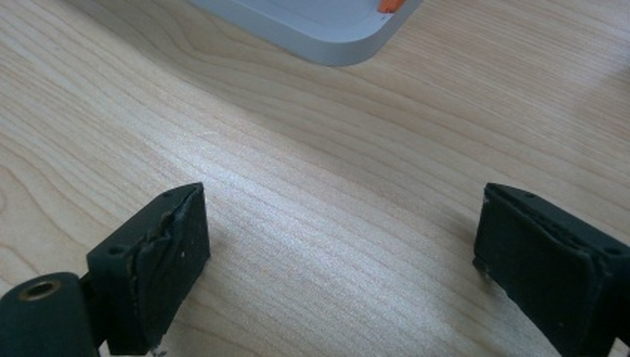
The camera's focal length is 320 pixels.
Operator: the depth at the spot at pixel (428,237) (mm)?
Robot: Seen from the camera, the spot at pixel (428,237) lies at a depth of 102 mm.
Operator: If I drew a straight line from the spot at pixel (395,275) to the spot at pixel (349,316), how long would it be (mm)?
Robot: The direct distance between the spot at pixel (395,275) and the spot at pixel (349,316) works out to 18 mm.
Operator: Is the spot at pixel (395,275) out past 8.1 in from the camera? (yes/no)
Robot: No
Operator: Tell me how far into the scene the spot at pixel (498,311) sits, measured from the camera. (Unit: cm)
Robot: Seen from the camera, the spot at pixel (498,311) lies at a depth of 9.1 cm.
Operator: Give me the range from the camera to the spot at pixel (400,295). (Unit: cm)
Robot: The spot at pixel (400,295) appears at a camera distance of 9.4 cm.
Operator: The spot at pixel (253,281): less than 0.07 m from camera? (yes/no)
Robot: No
